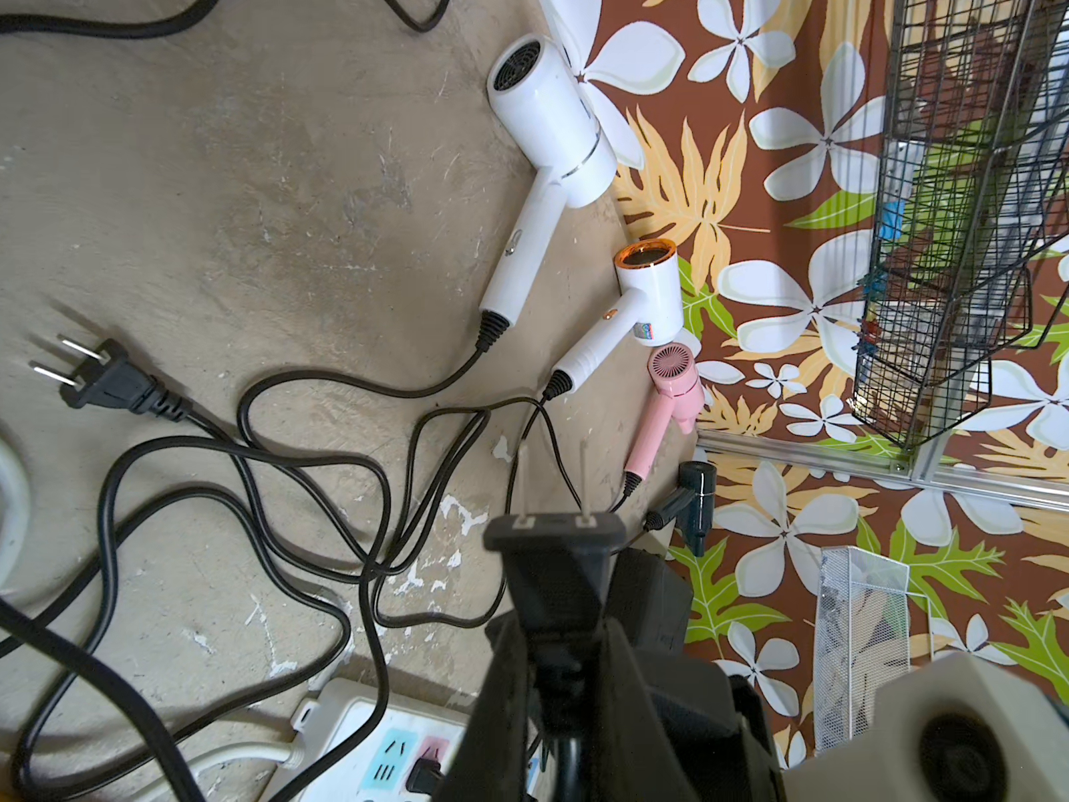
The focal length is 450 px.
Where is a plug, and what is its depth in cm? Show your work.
Position in the image: (109, 382)
Opposite edges: (107, 408), (116, 341)
Apparent size = √((116 - 107)² + (408 - 341)²) = 68 px
Physical size ≈ 2.7 cm
Depth = focal length × physical size / apparent size = 450 × 2.7 / 68 = 17.9 cm
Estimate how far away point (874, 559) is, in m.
0.661
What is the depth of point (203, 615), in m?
0.236
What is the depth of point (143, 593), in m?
0.215
